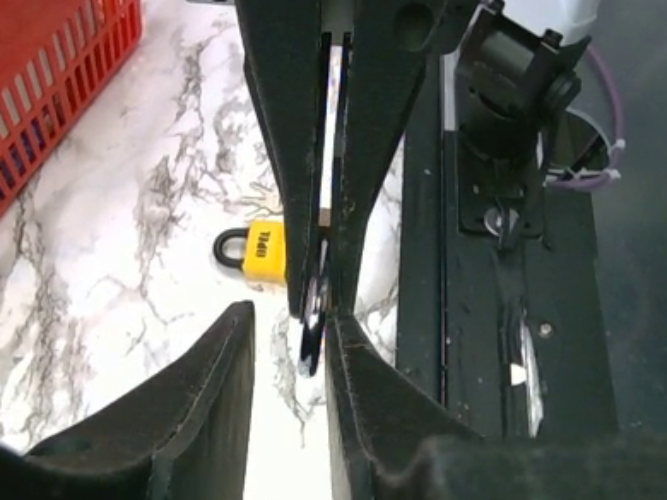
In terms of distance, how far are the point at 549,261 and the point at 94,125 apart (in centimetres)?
41.0

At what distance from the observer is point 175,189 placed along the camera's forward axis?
564 mm

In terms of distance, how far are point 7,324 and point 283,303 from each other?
0.21 m

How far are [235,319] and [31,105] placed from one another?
1.465ft

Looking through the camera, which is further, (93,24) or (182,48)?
(182,48)

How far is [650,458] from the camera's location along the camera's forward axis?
34 mm

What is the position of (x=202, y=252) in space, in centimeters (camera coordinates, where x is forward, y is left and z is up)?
(53.4, 10.5, -0.2)

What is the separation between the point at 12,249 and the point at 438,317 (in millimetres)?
341

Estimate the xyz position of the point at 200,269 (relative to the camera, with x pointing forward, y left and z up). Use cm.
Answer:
(52.6, 10.5, -1.5)

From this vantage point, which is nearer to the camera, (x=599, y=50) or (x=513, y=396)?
(x=513, y=396)

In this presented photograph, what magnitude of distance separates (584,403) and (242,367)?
1.391ft

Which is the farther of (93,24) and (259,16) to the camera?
(93,24)

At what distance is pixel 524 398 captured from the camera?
488 millimetres

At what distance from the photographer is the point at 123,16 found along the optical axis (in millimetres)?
591

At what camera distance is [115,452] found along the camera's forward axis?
7.3 centimetres

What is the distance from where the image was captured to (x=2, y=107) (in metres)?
0.47

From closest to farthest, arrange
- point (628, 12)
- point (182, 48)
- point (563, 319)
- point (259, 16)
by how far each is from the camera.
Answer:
point (259, 16)
point (563, 319)
point (182, 48)
point (628, 12)

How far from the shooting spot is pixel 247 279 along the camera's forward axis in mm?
524

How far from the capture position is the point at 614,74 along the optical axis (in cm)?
65.9

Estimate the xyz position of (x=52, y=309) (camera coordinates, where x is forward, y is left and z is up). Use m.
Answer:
(0.502, 0.214, -0.045)

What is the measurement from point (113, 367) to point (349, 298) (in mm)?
357

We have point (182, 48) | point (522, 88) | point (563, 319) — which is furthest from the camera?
point (182, 48)

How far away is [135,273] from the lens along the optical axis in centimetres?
52.1
